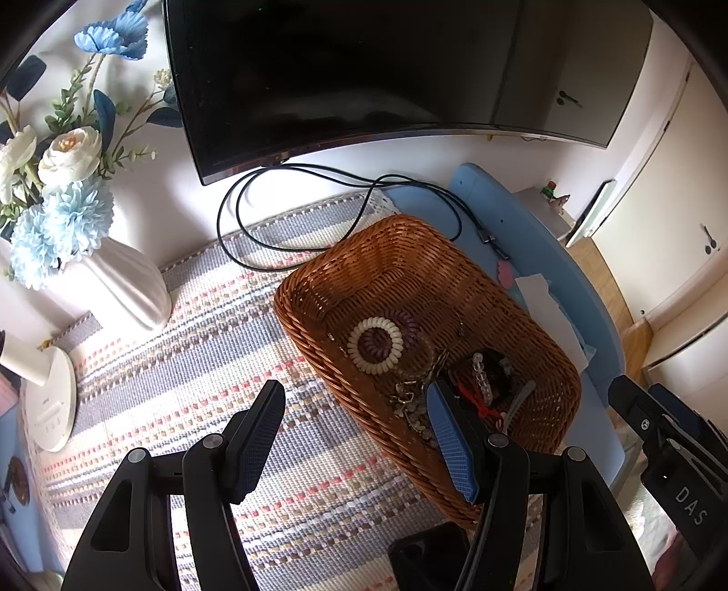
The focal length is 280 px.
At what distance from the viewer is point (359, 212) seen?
1.232 feet

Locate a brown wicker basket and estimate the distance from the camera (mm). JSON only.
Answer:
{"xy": [485, 303], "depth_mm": 279}

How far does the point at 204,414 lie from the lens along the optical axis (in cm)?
24.6

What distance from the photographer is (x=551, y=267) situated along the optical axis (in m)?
0.33

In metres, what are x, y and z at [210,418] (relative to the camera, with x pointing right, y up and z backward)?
(-0.153, -0.112, -0.246)

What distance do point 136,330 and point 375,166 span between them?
0.39m

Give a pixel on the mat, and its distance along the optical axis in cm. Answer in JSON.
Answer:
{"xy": [191, 364], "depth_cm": 27.0}

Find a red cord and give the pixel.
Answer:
(480, 404)

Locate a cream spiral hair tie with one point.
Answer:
(376, 347)

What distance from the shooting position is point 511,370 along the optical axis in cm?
22.7

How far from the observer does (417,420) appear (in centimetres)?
24.7

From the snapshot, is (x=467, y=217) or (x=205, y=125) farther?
(x=467, y=217)

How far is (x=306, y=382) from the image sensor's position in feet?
0.90

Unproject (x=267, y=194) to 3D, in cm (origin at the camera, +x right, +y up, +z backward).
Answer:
(-12.3, 15.5, -34.1)

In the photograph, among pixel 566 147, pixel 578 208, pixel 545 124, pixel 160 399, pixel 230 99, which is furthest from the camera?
pixel 578 208

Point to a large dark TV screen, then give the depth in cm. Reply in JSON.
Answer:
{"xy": [364, 68], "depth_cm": 15.8}

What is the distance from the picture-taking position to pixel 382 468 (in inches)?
9.40

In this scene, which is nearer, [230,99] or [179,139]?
[230,99]

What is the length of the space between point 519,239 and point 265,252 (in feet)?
1.18

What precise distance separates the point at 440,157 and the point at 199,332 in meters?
0.47

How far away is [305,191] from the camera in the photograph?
1.209ft

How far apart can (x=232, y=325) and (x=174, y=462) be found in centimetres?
25.2
